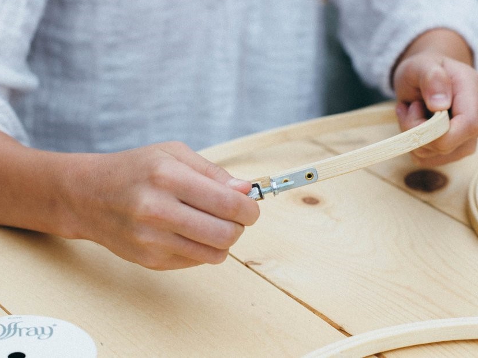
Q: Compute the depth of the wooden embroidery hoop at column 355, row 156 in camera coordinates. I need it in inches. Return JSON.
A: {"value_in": 25}
